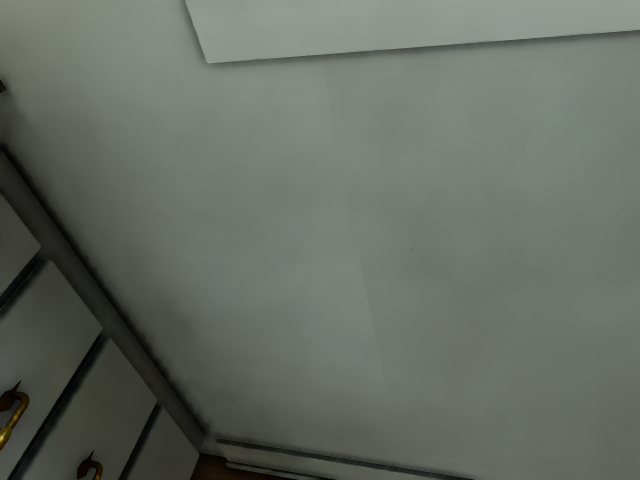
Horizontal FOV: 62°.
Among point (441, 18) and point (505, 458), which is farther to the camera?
point (505, 458)

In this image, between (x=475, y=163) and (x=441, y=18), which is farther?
(x=475, y=163)

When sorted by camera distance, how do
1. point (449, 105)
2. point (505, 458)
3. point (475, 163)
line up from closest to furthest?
point (449, 105), point (475, 163), point (505, 458)

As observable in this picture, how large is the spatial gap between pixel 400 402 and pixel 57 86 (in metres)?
0.627

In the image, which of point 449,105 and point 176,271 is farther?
point 176,271

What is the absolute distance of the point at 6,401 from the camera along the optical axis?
610 mm

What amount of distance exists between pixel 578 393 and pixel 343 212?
40.7 cm

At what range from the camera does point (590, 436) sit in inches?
29.80

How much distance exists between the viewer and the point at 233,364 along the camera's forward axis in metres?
0.859

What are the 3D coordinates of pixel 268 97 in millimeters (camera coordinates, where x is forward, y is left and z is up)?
(486, 47, 130)

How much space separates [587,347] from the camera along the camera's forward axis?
62.4 cm

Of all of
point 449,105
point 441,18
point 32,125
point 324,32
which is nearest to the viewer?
point 441,18

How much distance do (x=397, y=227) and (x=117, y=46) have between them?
32.2 cm

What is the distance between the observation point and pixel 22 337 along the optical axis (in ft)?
2.071

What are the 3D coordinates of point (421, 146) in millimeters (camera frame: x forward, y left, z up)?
(484, -92, 85)

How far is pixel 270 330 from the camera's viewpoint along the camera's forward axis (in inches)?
29.98

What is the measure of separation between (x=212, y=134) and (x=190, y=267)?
0.228 m

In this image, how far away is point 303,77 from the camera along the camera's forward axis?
0.463 m

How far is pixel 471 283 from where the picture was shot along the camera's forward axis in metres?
0.595

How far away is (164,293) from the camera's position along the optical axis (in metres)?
0.760

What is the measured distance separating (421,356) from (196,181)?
37.6 cm

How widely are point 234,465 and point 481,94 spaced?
0.967m

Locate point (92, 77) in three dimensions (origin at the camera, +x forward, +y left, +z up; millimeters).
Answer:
(518, 222, 159)
